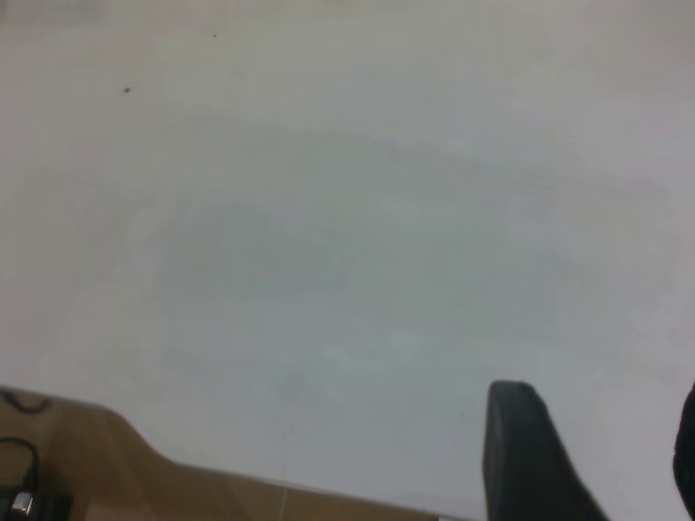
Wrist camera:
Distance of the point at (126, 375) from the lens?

43.3 centimeters.

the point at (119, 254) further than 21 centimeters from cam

Yes.

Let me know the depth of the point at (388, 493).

40.0 centimeters.

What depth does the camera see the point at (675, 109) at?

50.9 centimeters.

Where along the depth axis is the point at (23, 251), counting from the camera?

47.1 centimeters.

